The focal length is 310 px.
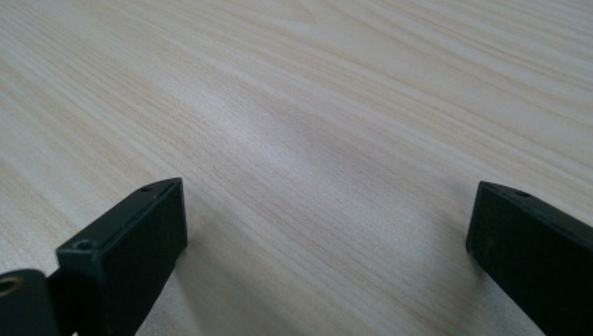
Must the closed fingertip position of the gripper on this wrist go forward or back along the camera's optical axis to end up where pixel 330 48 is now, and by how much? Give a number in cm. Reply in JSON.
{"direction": "forward", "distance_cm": 2.8}

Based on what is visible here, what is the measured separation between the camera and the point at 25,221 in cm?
10.2

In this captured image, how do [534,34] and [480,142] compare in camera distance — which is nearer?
[480,142]

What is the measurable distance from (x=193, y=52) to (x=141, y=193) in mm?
90

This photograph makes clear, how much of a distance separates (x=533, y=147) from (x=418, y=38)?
0.069 m

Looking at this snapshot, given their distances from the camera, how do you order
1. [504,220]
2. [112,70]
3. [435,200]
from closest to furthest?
1. [504,220]
2. [435,200]
3. [112,70]

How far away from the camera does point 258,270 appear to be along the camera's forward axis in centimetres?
9.5

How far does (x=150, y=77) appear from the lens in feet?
0.431

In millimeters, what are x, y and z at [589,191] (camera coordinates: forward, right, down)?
(107, 104, 8)

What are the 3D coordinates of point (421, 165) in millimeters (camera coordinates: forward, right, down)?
(112, 46, -1)

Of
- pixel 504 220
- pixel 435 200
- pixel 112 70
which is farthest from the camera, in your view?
pixel 112 70

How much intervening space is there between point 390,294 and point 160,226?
6.9 cm

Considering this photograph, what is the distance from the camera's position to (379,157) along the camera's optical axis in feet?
0.373

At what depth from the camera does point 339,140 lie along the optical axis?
117 millimetres

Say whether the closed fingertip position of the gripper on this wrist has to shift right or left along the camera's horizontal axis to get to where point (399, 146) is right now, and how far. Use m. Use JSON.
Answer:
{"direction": "right", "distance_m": 0.031}

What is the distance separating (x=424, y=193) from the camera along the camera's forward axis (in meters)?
0.107

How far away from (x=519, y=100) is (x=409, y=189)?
0.067 metres

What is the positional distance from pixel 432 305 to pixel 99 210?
0.369ft

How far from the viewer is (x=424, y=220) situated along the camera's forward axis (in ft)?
0.337

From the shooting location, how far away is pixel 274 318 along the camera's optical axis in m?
0.089

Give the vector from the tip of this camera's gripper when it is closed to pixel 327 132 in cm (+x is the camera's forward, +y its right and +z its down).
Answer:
(0.7, 0.4, -2.0)

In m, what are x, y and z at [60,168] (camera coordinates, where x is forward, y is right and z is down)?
(0.111, -0.087, 0.000)

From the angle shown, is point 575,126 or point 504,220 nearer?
point 504,220

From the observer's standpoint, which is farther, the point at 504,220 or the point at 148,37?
the point at 148,37

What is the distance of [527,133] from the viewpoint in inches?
4.67

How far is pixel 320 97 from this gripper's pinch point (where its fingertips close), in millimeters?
39

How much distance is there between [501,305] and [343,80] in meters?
0.098
